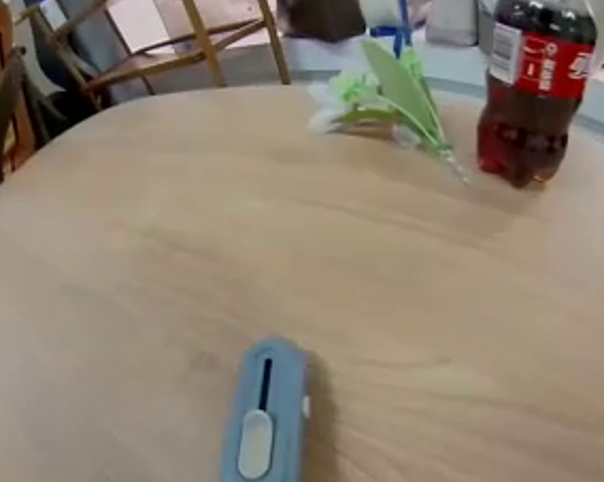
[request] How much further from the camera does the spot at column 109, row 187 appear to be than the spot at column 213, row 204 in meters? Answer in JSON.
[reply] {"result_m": 0.068}
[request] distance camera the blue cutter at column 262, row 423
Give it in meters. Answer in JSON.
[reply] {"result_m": 0.101}
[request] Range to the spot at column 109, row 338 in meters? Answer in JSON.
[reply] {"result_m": 0.166}
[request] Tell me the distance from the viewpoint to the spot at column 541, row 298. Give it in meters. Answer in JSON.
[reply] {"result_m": 0.148}
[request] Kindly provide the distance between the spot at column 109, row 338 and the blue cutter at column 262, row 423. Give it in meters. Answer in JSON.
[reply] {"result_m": 0.122}
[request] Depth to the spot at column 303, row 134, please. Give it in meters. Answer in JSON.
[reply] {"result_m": 0.299}
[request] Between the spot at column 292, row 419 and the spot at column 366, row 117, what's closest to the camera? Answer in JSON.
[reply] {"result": "spot at column 292, row 419"}
